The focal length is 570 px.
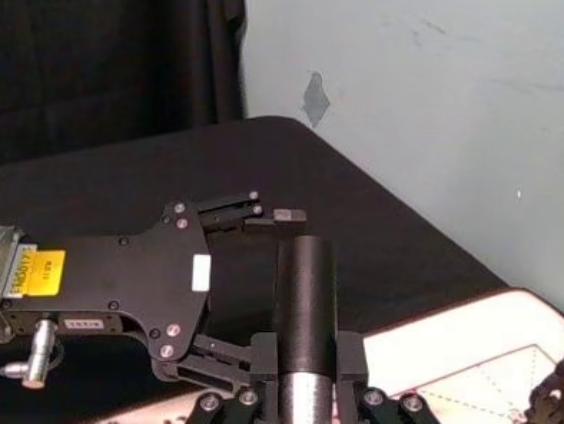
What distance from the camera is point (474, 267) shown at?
1.576ft

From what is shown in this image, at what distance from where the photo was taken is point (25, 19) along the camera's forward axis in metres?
0.752

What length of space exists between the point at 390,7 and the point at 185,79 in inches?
16.81

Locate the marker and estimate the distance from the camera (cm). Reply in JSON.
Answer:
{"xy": [305, 317], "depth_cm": 16.5}

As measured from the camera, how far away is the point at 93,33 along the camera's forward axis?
2.649 ft

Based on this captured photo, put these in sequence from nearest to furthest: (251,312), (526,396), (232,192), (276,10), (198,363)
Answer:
(198,363)
(526,396)
(251,312)
(232,192)
(276,10)

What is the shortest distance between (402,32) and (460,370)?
304mm

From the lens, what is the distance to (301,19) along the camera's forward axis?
0.689 metres

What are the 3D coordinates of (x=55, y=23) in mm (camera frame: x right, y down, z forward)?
(-320, -266, 775)

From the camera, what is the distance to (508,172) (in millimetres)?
442

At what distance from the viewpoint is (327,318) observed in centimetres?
16.7

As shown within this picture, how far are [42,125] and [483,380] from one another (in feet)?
2.306

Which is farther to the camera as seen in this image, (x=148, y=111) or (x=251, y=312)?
(x=148, y=111)

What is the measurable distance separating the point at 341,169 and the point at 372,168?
0.036 meters

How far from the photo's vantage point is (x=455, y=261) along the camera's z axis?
1.599ft

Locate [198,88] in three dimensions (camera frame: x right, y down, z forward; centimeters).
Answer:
(-13.1, -19.4, 86.9)

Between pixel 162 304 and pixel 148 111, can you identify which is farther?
pixel 148 111

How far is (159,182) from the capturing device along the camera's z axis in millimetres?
628
